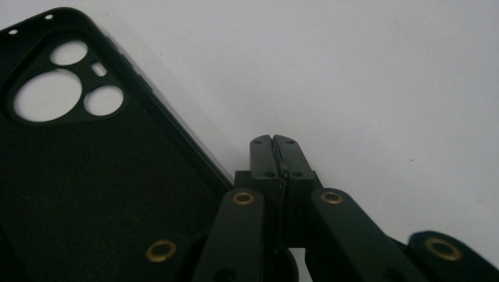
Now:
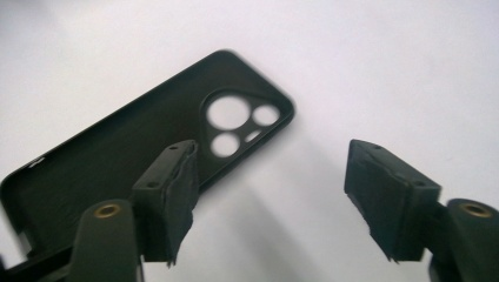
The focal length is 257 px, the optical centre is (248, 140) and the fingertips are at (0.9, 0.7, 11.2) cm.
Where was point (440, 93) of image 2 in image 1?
[405, 67]
